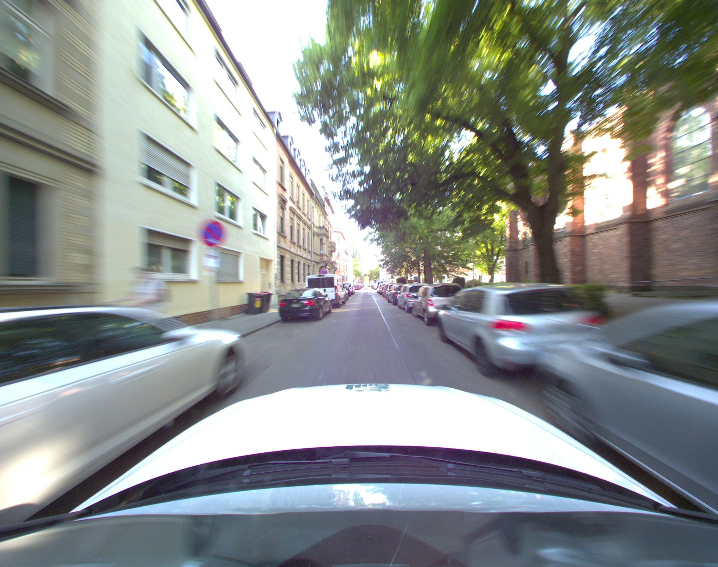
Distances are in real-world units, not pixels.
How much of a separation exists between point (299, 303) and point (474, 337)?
7.74m

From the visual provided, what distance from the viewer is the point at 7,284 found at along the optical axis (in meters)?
4.75

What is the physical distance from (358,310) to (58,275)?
11371mm

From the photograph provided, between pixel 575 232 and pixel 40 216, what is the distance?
29.3 m

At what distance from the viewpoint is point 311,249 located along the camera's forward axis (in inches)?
1229

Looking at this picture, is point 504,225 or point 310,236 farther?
point 504,225

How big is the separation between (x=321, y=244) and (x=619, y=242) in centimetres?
2898

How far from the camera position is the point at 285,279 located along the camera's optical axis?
20661 mm

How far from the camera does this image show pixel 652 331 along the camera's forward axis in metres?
1.89

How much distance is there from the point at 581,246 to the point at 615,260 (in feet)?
9.78

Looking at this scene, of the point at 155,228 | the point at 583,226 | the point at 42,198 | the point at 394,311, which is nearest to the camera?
the point at 42,198

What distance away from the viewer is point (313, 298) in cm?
1128

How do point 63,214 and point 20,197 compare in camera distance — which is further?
point 63,214

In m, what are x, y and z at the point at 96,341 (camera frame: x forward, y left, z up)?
(2.15, 2.14, -0.47)

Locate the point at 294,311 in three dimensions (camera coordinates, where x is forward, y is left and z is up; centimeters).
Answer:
(1097, 286, -119)

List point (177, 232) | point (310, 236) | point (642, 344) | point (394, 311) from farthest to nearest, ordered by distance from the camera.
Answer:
point (310, 236)
point (394, 311)
point (177, 232)
point (642, 344)

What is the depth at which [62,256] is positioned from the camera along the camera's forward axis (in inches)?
218

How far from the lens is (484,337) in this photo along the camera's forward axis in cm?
430

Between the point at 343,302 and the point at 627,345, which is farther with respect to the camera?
the point at 343,302

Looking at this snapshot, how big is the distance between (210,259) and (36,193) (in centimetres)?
550

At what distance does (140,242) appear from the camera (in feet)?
24.4

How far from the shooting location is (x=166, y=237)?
865cm

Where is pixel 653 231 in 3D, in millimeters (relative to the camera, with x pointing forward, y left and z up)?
(16938, -18273, 3157)
